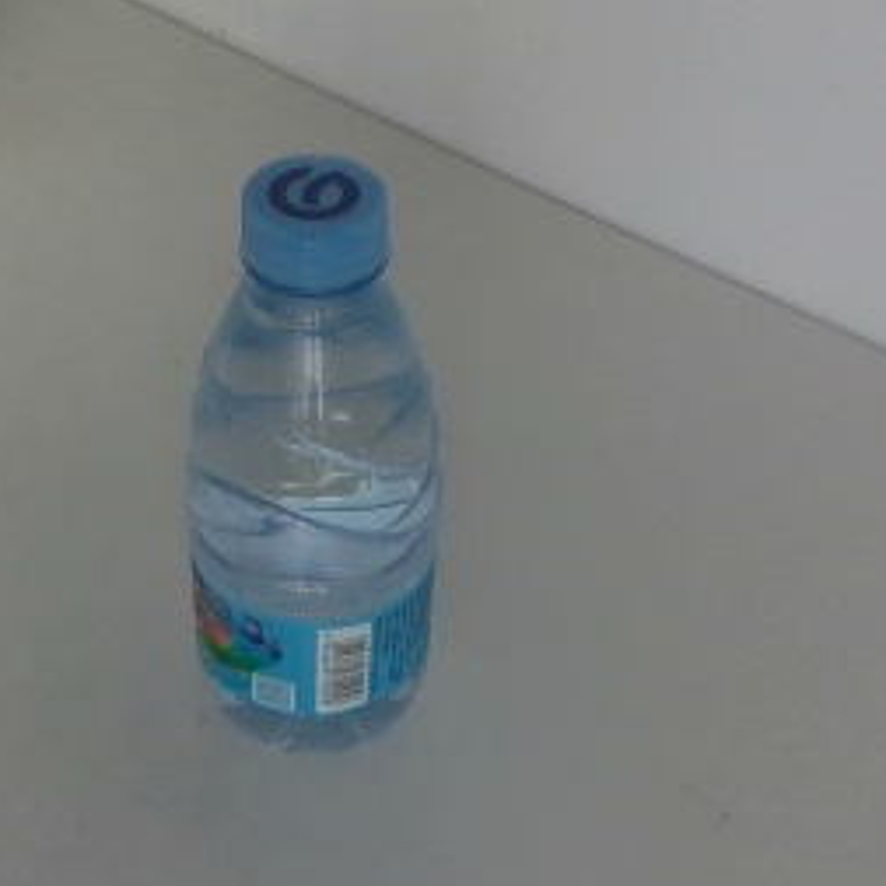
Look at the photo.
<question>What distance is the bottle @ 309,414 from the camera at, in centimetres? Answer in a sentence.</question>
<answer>Relative to the camera, the bottle @ 309,414 sits at a depth of 35.5 cm.</answer>
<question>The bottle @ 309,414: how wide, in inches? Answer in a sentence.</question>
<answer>The bottle @ 309,414 has a width of 2.3 in.</answer>
